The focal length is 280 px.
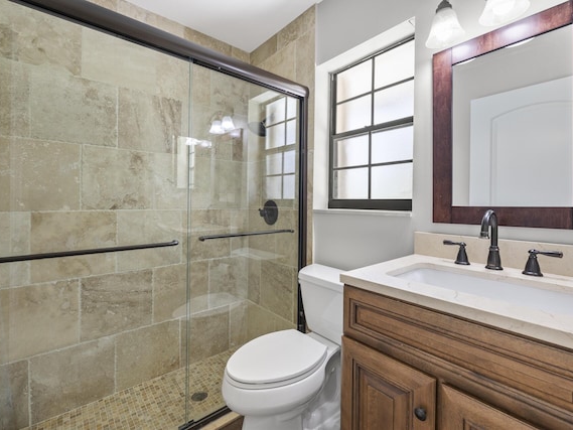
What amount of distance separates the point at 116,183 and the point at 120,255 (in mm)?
438

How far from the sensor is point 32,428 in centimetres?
149

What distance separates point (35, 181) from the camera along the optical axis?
147 cm

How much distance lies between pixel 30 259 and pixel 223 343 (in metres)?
1.18

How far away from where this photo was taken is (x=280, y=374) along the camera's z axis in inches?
45.2

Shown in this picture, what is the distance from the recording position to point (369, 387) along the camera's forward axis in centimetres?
89

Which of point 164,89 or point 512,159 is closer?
point 512,159

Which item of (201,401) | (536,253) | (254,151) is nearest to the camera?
(536,253)

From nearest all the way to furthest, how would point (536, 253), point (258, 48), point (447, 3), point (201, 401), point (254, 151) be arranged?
point (536, 253) < point (447, 3) < point (201, 401) < point (254, 151) < point (258, 48)

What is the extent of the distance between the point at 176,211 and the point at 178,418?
3.86 feet

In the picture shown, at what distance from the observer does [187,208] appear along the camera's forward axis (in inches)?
72.8

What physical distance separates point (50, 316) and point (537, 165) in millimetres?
2364

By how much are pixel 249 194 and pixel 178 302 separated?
873 millimetres

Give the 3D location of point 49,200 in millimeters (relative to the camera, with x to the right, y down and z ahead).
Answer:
(-1249, -75, 1521)

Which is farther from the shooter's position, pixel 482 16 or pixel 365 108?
pixel 365 108

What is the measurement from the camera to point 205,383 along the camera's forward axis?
172 cm

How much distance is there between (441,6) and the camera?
1.14 meters

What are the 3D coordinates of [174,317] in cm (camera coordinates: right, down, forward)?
(-76, 70, 194)

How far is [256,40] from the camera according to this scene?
7.37 ft

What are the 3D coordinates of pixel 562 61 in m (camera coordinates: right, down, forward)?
(0.95, -0.53, 0.97)

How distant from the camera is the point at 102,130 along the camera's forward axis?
5.43 ft

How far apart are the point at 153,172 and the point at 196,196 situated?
32 cm

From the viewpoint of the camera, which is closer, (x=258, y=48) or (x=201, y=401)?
(x=201, y=401)
